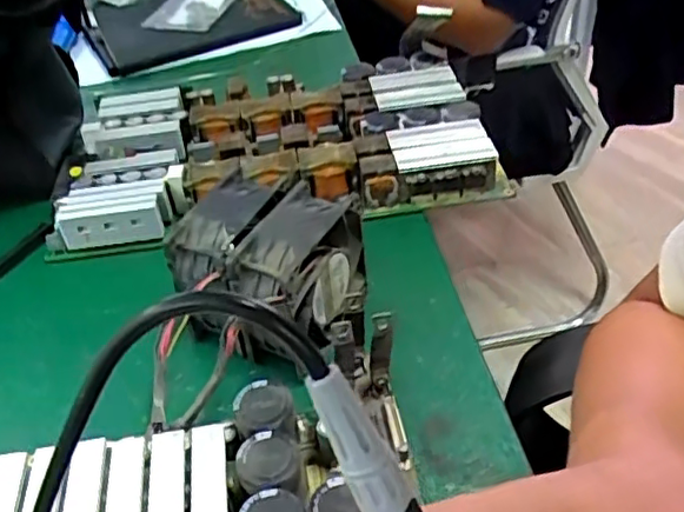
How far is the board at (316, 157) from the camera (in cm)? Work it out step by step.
Endpoints: (52, 206), (495, 145)
True size: about 35.9 cm
Size in pixels = sqrt((495 - 52)^2 + (206 - 145)^2) = 447 px
Focal length: about 710 px
Depth = focal length * true size / size in pixels = 710 * 35.9 / 447 = 57.0 cm
